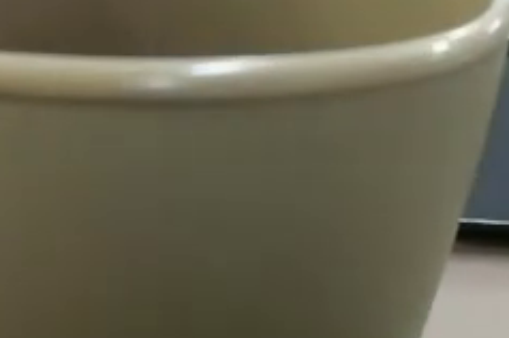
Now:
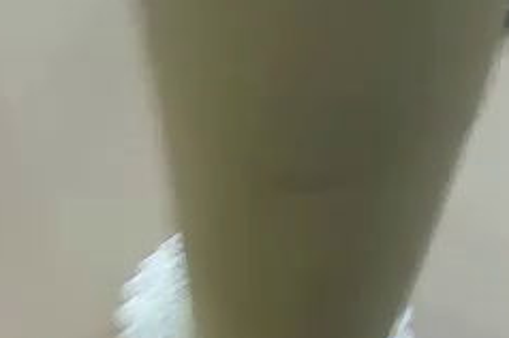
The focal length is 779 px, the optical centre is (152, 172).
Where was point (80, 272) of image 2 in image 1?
out of view
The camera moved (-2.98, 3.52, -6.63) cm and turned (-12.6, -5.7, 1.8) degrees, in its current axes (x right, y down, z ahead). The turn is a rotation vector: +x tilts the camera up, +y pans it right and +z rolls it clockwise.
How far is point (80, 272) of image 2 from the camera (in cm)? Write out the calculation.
In image 1: out of view, so can't triangulate
Estimated depth ≈ 28.4 cm
